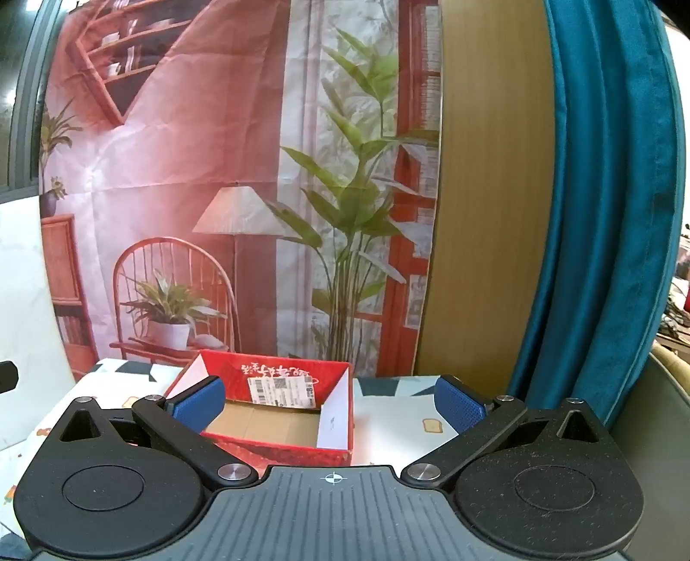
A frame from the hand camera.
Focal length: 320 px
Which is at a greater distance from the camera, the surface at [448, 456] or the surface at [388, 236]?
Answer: The surface at [388, 236], it's more distant.
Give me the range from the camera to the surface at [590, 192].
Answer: That's 39.7 centimeters.
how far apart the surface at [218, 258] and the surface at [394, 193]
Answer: Around 48.3 centimeters.
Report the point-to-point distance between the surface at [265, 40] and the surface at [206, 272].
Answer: Around 65.0 centimeters.
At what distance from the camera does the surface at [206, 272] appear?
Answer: It's 82.3 centimeters away.
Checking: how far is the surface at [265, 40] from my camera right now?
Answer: It's roughly 61.7 centimeters from the lens.
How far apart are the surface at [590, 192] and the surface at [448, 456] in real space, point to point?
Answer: I'd say 58.4 centimeters.
